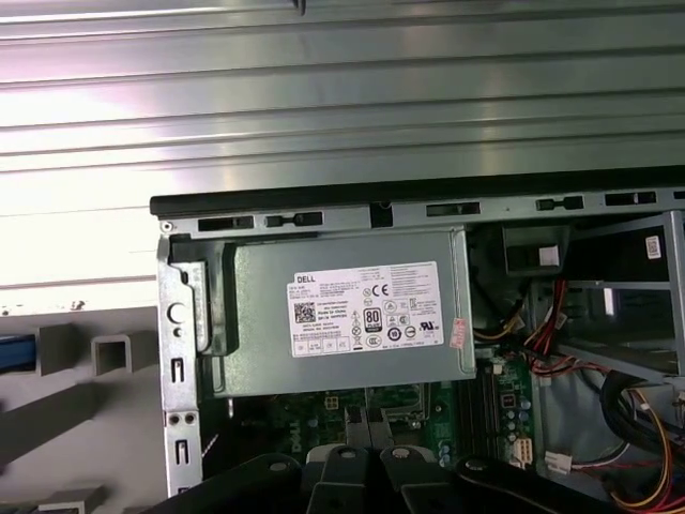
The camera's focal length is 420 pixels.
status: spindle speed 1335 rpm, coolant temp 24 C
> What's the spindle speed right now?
1335 rpm
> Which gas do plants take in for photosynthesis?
Carbon dioxide
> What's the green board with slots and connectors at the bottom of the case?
It's a computer motherboard.
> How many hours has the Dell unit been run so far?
Can't tell its running hours from a photo.
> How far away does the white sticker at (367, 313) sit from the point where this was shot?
216 mm.
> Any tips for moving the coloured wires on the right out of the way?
Ease them aside gently without pulling on the connectors or snagging them on the metal frame.
